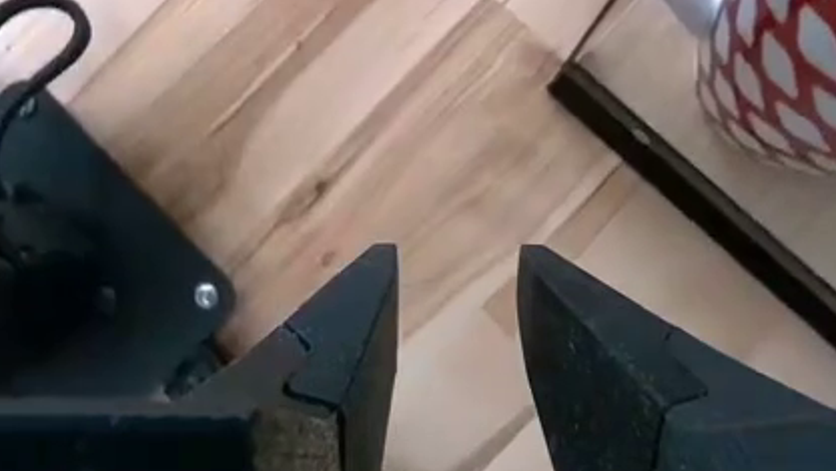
**After a 20 mm push forward along its pointing axis, is the end effector still shy of the red-patterned mug @ [824, 59]? Return a boolean.**
True

**What's the end-effector-frame vertical offset between the gripper's line and the red-patterned mug @ [824, 59] (millimeters)?**
Up 30 mm

**How far to the left or right of where the gripper is pointing is the red-patterned mug @ [824, 59] (millimeters)?**
Right 76 mm

